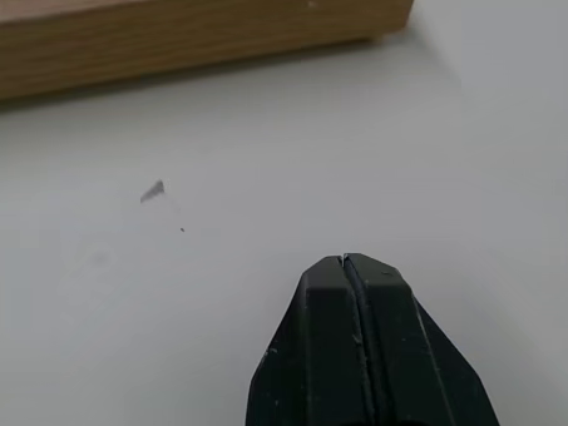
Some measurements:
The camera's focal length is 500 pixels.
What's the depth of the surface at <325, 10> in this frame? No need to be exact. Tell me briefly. Estimated at 126 mm.
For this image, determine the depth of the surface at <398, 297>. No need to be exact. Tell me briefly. Maybe 71 mm.
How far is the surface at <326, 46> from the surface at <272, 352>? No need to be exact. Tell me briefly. ~96 mm
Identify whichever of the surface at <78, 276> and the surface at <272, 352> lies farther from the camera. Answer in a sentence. The farther one is the surface at <78, 276>.
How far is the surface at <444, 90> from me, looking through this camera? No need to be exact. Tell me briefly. Depth: 132 mm.
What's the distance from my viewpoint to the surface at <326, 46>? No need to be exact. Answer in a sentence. The depth is 137 mm.
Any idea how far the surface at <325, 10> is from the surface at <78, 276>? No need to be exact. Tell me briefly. Just about 87 mm.
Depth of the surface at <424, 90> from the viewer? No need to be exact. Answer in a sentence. Its depth is about 132 mm.
